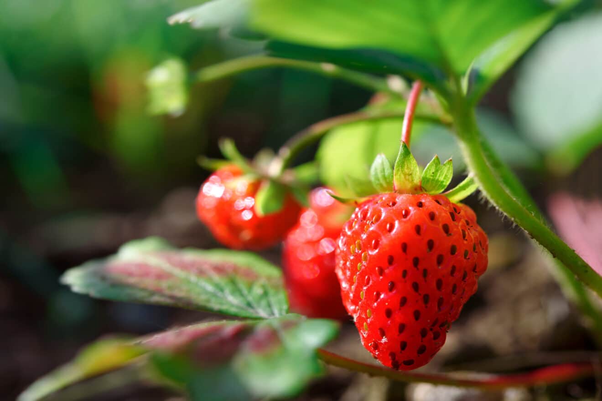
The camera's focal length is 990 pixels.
The strawberry seen at (409, 261): how long? In centimeters, please.
roughly 3.8 cm
Find the true width of the strawberry stem seen at (467, 380). In centimeters, please.
roughly 0.2 cm
width check, the strawberry seen at (409, 261) vs 1 cm: is it wider
Write 1 for yes and 0 for no.
1
How far off is the green leaf seen at (184, 279) from the strawberry stem seen at (467, 380)? In centimeters, please.
roughly 6.2 cm
the strawberry stem seen at (467, 380) or the strawberry seen at (409, 261) nearer to camera
the strawberry
